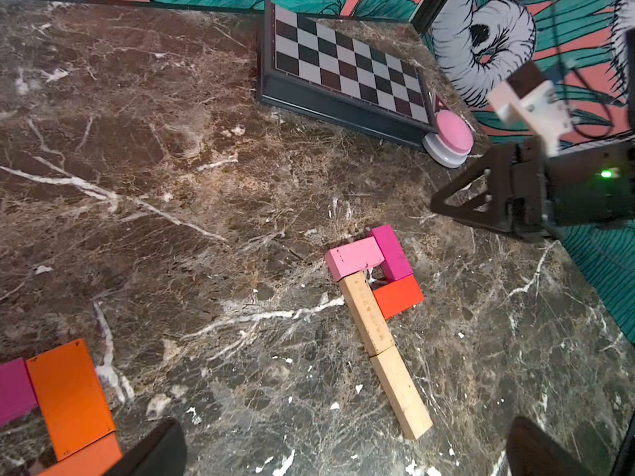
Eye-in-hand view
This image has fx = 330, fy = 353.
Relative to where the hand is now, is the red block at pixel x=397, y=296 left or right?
right

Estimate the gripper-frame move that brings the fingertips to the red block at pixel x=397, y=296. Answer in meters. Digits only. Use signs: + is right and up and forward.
[0.057, -0.111, 0.226]

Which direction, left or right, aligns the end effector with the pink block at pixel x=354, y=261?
right

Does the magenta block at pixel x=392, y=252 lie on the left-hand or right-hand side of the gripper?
right

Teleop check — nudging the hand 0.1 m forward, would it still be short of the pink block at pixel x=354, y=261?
yep

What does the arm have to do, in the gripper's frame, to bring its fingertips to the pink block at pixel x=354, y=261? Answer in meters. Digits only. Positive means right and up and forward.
[0.012, -0.078, 0.238]

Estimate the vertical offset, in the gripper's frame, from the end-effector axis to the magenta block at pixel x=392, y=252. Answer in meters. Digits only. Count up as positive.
-0.083

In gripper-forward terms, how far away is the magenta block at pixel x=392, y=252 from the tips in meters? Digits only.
0.266

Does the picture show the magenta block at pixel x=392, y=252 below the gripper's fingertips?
nope

